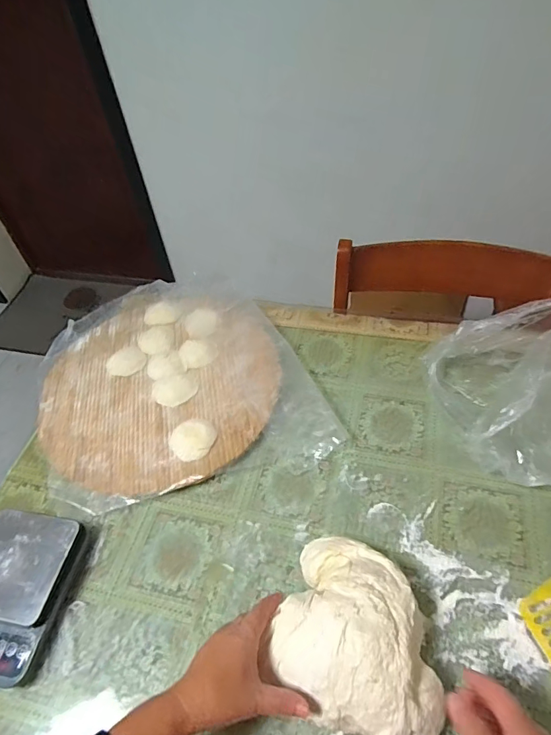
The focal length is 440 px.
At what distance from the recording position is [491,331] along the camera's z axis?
2.016ft

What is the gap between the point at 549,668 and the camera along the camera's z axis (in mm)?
465

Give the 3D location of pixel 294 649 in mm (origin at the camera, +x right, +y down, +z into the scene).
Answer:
(19, 282, 441)

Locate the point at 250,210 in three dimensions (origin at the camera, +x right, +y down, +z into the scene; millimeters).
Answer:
(-88, -542, 1526)

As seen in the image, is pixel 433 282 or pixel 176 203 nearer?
pixel 433 282

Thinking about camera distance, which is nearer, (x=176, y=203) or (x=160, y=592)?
(x=160, y=592)

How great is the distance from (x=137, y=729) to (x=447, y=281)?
774 millimetres

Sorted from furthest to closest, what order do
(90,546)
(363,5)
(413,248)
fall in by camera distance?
(363,5)
(413,248)
(90,546)

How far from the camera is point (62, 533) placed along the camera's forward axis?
1.865 feet

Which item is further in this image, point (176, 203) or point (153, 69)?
point (176, 203)

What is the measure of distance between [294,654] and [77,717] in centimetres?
25.4

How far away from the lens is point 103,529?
0.61m

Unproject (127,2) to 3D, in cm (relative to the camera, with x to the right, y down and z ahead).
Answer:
(-35.8, -88.5, 107.0)

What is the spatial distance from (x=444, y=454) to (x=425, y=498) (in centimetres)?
8.3

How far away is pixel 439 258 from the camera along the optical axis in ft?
2.61

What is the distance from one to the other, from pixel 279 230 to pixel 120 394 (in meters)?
1.01

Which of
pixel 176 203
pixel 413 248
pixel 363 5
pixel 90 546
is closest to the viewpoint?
pixel 90 546

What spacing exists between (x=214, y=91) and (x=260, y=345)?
906 mm

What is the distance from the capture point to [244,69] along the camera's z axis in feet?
4.07

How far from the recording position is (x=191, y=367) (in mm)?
752

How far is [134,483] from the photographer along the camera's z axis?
631 mm

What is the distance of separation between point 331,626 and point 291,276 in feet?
4.40

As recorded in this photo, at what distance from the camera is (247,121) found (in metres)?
1.33
